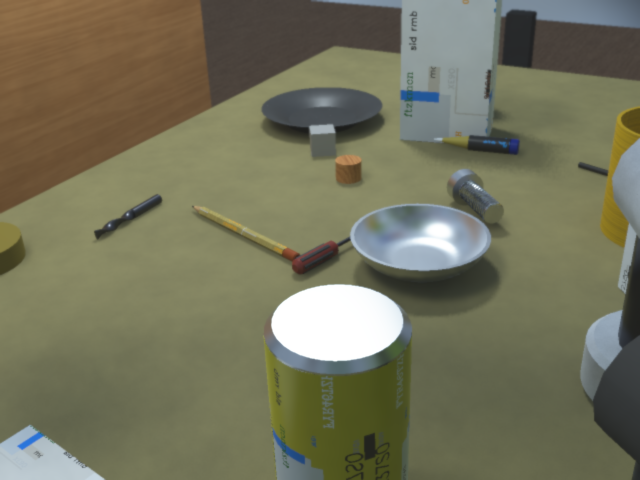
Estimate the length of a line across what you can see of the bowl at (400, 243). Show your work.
Physical span ≈ 10.6 cm
Edges: (352, 243), (490, 243)
Span in pixels = 490 - 352 = 138 px
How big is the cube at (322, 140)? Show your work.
Physical span ≈ 3.2 cm
Edges: (321, 125), (323, 155)
Span in pixels = √((323 - 321)² + (155 - 125)²) = 30 px
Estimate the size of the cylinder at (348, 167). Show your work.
Physical span ≈ 2.8 cm
Edges: (348, 155), (348, 183)
Span in pixels = 183 - 155 = 28 px
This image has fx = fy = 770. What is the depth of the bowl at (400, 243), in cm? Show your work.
Distance from the camera = focal length × physical span / span in pixels = 770 × 10.6 / 138 = 59.1 cm
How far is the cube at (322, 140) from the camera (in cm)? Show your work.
Distance from the camera = focal length × physical span / span in pixels = 770 × 3.2 / 30 = 82.1 cm
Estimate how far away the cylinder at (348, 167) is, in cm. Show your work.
Distance from the camera = focal length × physical span / span in pixels = 770 × 2.8 / 28 = 77.0 cm
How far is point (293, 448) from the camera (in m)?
0.344
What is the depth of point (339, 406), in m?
0.322
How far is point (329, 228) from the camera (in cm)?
67.8
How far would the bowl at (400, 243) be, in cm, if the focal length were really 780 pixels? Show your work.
Distance from the camera = focal length × physical span / span in pixels = 780 × 10.6 / 138 = 59.9 cm
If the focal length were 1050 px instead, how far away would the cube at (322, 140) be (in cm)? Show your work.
Distance from the camera = focal length × physical span / span in pixels = 1050 × 3.2 / 30 = 112.0 cm
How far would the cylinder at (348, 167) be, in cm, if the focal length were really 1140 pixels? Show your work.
Distance from the camera = focal length × physical span / span in pixels = 1140 × 2.8 / 28 = 114.0 cm
